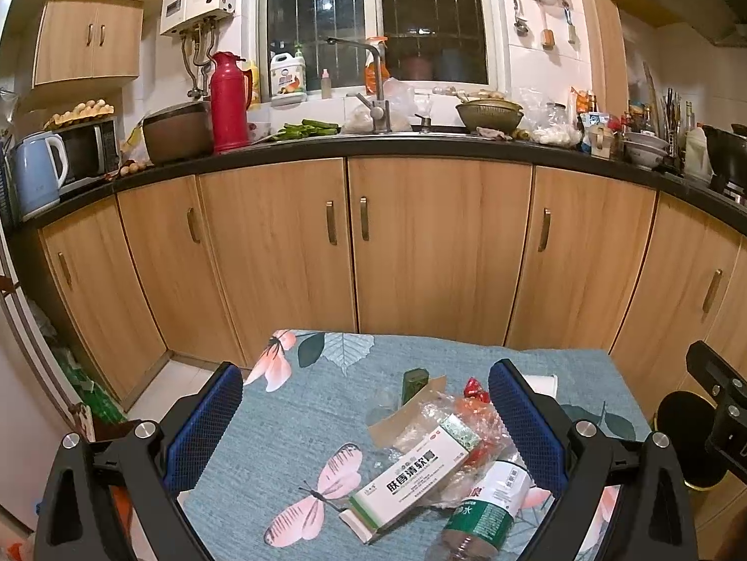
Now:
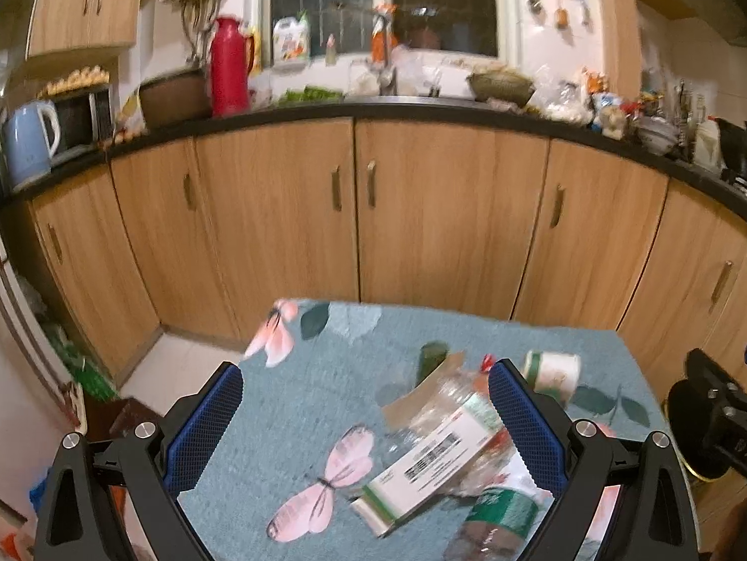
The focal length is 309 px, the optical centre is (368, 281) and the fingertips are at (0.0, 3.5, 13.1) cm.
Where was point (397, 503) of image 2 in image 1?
[380, 513]
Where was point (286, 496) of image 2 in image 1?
[282, 507]
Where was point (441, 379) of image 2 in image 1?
[423, 402]
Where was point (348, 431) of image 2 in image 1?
[340, 449]
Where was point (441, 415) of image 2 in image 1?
[423, 434]
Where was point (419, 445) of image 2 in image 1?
[400, 461]
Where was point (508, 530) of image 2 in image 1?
[481, 538]
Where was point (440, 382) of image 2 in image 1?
[422, 404]
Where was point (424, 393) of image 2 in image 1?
[406, 414]
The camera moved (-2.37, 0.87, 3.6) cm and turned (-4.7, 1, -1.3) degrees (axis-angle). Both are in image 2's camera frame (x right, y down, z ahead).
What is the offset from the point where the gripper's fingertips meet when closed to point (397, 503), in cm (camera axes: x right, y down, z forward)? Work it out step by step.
Same point in image 1: (380, 513)
Lens distortion: too large to triangulate
Estimated depth ≈ 22.4 cm
Right of the camera ≈ 2.6 cm
Down from the camera ≈ 19.9 cm
Offset = (right, down, depth) - fingertips = (2.6, 19.9, 22.4) - (0.0, 3.5, 13.1) = (2.6, 16.4, 9.3) cm
Between the fingers? no
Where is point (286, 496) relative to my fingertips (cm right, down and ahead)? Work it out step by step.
Same point in image 1: (282, 507)
Lens distortion: too large to triangulate
Estimated depth ≈ 25.3 cm
Right of the camera ≈ -8.4 cm
Down from the camera ≈ 22.1 cm
Offset = (right, down, depth) - fingertips = (-8.4, 22.1, 25.3) - (0.0, 3.5, 13.1) = (-8.4, 18.6, 12.2) cm
Between the fingers? no
